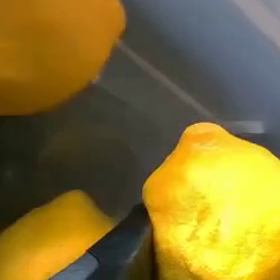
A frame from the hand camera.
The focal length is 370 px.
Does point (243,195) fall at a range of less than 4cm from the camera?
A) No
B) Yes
A
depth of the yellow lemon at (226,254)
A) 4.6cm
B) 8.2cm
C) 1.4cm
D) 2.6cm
B
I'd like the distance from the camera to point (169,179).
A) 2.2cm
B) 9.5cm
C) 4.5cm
B
